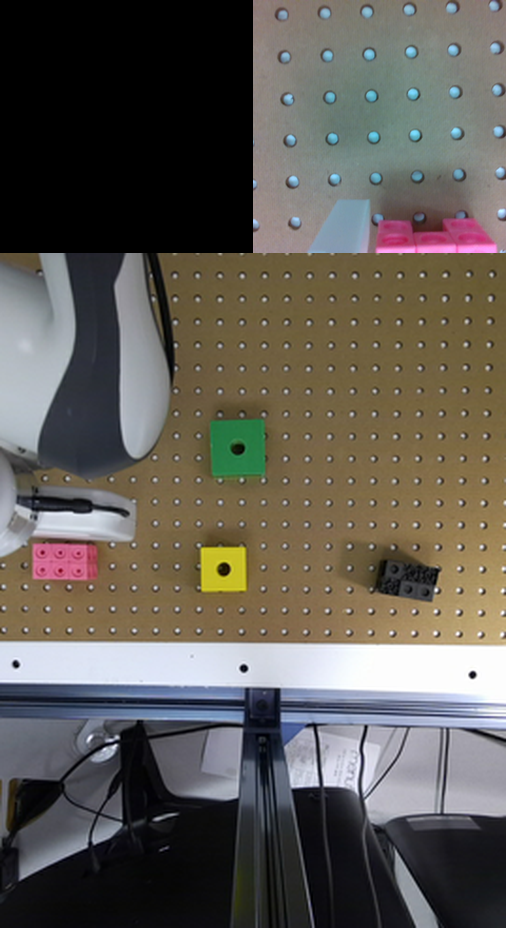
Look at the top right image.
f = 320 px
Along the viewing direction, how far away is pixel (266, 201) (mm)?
Pixel (266, 201) has a depth from the camera of 199 mm.
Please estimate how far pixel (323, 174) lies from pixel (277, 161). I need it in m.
A string stretched from pixel (323, 174) to pixel (277, 161) would measure 0.028 m.
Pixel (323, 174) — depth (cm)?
Pixel (323, 174) sits 19.7 cm from the camera.
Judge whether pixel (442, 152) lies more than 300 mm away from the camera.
Nope.
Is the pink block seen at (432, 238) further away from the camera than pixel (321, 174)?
Nope.
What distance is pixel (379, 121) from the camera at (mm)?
The estimated depth of pixel (379, 121) from the camera is 195 mm.
